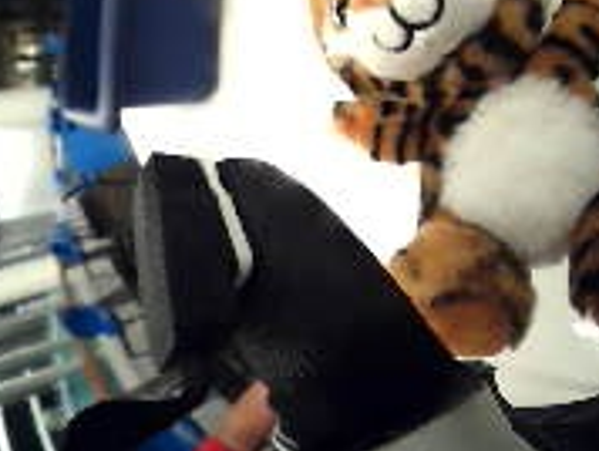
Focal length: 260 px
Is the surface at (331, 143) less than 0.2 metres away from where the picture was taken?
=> Yes.
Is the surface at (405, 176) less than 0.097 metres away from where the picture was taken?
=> No.
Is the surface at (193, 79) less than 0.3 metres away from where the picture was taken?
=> Yes.
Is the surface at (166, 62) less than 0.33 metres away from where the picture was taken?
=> Yes.
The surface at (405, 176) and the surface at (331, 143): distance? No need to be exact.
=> The distance is about 4 centimetres.
